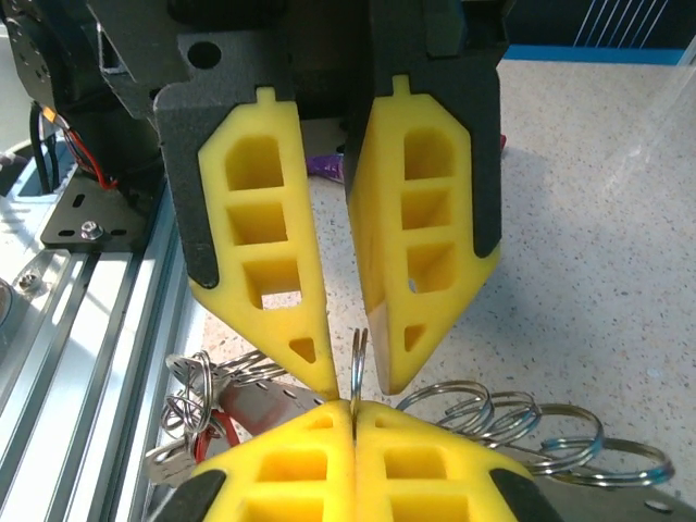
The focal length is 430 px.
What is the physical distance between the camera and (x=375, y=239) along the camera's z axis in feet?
0.310

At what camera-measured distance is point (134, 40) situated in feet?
0.274

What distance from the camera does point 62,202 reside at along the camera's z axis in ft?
1.044

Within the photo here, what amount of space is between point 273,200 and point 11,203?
347 mm

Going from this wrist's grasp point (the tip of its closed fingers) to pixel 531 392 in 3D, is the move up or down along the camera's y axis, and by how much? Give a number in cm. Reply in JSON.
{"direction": "down", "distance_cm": 4.1}

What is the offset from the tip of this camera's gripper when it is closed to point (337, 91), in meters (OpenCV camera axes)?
(-0.005, -0.080, 0.017)

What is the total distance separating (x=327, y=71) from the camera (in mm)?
100

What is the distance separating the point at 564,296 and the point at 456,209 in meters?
0.255

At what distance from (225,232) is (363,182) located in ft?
0.120

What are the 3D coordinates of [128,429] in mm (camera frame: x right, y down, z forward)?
(-118, 88, 226)

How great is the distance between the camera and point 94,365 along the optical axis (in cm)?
24.5

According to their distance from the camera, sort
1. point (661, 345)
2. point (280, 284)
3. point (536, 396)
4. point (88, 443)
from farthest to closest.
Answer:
point (661, 345), point (536, 396), point (88, 443), point (280, 284)

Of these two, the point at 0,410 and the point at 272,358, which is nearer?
the point at 272,358

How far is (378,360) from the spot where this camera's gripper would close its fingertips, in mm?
16

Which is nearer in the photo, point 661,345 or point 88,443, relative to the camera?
point 88,443

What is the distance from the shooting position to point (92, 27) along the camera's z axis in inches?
9.97

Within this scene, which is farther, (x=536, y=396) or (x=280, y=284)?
(x=536, y=396)

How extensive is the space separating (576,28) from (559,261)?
493 mm

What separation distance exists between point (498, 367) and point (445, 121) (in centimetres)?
21.2

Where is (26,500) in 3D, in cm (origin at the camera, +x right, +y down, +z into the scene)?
(-15.2, 11.1, 19.8)

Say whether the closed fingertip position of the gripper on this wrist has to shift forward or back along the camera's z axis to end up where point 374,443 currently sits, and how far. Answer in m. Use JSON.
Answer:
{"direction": "back", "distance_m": 0.022}

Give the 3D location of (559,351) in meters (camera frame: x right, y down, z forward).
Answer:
(0.135, 0.056, 0.273)

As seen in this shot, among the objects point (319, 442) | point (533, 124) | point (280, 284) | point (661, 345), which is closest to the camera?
point (319, 442)

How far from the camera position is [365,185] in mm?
101

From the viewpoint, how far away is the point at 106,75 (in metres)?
0.101

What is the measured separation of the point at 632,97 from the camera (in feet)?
1.715

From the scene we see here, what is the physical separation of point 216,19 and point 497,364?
0.793 ft
